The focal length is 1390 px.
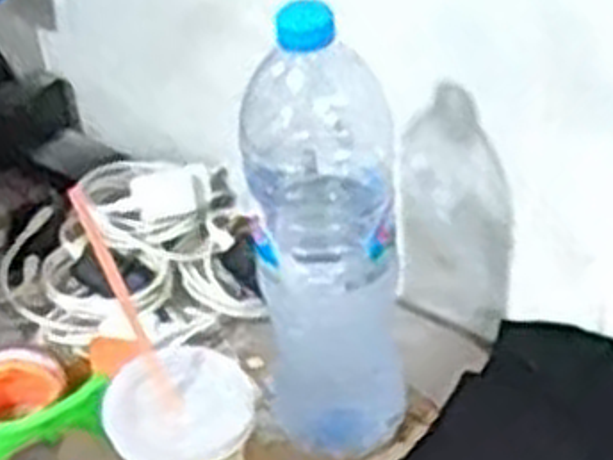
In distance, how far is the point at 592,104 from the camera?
867 mm

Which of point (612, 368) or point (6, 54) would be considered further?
point (6, 54)

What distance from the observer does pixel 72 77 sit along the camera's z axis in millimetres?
1150

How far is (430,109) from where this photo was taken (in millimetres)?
916

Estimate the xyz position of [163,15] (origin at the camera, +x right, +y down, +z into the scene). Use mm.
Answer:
(-111, -165, 1080)

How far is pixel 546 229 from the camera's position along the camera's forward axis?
91.8 cm

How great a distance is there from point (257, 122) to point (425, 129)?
0.536ft

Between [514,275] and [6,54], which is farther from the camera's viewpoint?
[6,54]

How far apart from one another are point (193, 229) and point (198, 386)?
26.0 centimetres

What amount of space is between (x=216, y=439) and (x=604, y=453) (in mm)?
263

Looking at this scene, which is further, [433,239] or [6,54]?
[6,54]

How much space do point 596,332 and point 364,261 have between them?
196 mm

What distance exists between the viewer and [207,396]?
81.0cm

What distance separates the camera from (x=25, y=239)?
1.06m

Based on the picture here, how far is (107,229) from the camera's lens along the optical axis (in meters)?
1.03

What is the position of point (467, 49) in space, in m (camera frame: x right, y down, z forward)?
(0.102, -0.114, 0.892)

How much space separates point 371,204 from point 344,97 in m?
0.06

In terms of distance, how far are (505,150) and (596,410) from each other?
17.8 centimetres

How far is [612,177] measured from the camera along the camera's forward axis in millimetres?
879

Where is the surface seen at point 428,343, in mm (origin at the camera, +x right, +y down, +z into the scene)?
(86, 80, 977)

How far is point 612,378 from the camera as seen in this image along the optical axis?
903 mm
